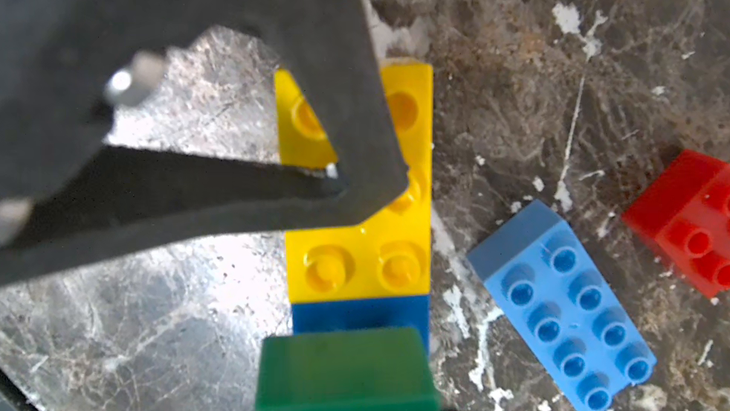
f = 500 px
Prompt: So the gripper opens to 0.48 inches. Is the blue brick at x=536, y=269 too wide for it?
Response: Yep.

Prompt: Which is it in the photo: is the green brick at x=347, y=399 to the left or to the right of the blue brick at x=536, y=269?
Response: left

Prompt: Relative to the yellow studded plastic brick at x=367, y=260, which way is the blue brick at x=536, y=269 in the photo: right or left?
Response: right

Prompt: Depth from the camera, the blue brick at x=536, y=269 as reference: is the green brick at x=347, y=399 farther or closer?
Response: closer

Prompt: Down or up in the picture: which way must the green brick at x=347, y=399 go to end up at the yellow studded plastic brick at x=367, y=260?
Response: up

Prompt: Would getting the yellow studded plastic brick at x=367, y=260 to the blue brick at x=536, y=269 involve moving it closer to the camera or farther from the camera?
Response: farther

